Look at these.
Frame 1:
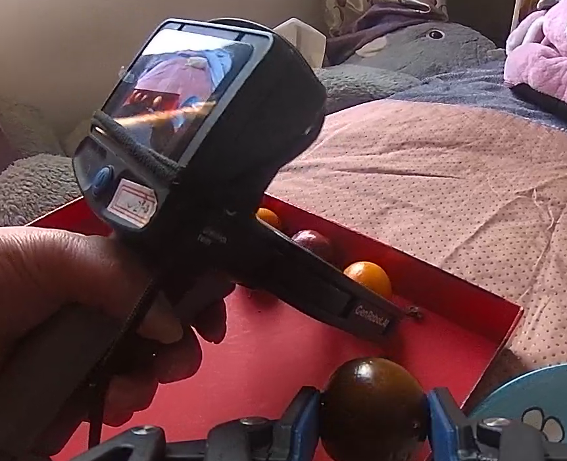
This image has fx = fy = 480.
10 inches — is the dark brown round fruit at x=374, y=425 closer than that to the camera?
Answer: Yes
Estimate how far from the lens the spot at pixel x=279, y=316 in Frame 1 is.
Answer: 12.3 inches
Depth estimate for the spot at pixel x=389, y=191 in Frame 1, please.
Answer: 17.3 inches
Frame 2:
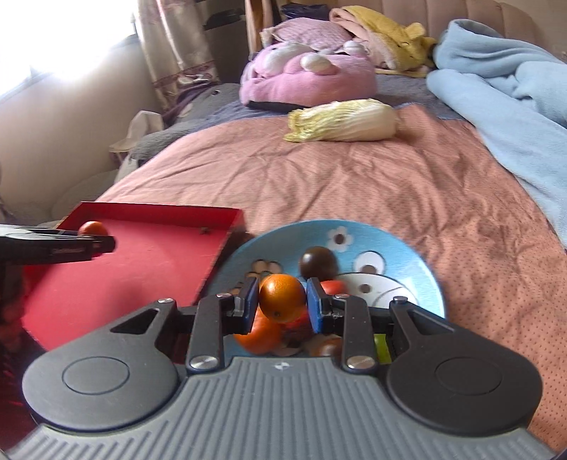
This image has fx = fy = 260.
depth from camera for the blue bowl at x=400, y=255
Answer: 9.2 inches
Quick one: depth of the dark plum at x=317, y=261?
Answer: 9.1 inches
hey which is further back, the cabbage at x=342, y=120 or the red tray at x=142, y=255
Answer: The cabbage
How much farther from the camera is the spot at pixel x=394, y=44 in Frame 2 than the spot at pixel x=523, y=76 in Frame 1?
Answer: 10.4 inches
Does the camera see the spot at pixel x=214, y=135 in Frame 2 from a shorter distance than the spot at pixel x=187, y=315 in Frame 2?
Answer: No
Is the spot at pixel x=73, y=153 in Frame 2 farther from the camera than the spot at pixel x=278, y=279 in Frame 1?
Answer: Yes
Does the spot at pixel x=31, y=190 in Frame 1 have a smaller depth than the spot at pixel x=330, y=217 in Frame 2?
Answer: No
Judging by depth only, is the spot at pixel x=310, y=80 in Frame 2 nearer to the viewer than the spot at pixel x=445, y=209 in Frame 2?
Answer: No
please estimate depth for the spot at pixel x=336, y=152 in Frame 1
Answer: 19.7 inches
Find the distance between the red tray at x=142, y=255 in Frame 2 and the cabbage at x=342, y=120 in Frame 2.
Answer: 15.1 inches
